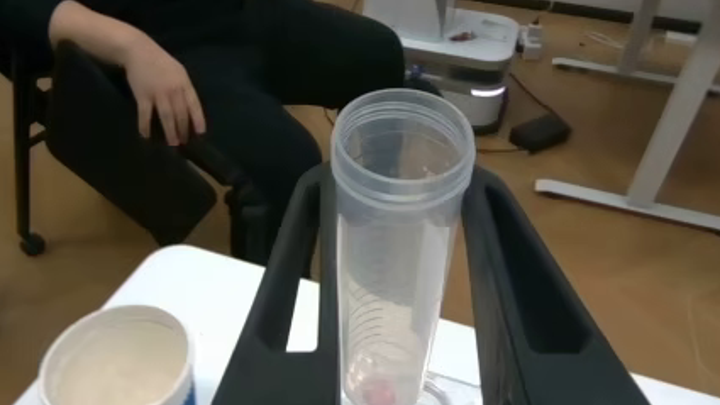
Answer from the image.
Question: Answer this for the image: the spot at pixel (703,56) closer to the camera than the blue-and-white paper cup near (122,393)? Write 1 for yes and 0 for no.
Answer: 0

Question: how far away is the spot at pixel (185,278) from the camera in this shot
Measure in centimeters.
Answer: 44.9 cm from the camera.

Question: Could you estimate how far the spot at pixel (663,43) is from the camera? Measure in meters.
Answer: Maybe 2.663 m.

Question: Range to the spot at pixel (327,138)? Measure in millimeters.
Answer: Around 1928 mm.

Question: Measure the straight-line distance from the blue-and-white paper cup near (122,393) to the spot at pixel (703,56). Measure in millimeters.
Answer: Around 1493 mm, point to point.

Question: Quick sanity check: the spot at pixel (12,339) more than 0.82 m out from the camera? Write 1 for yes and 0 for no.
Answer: 1

